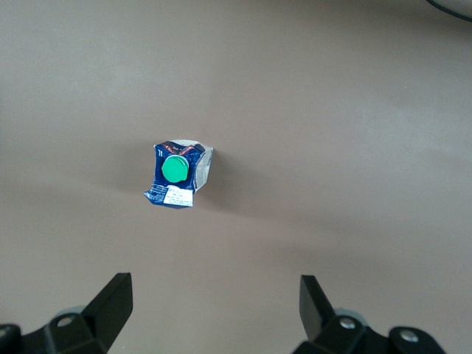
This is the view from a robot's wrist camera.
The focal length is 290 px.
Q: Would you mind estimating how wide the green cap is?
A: approx. 3.4 cm
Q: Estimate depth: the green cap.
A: approx. 36.3 cm
